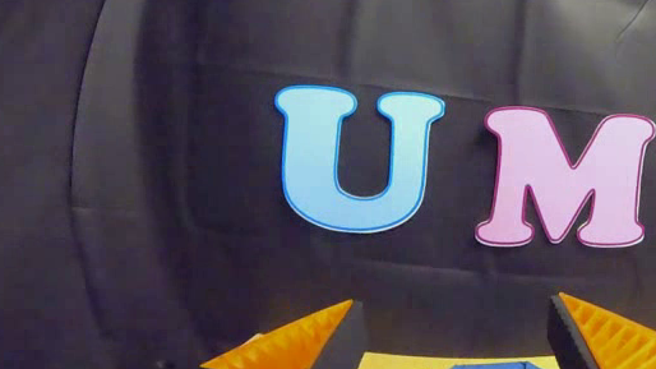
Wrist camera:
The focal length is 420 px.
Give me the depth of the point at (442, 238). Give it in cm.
74.2 cm
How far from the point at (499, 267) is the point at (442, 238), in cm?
13.2 cm
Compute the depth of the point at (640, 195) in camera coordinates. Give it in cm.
62.1 cm
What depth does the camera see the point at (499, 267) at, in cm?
72.2 cm
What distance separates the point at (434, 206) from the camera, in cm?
73.6 cm
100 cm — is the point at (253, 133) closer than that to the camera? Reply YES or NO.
YES
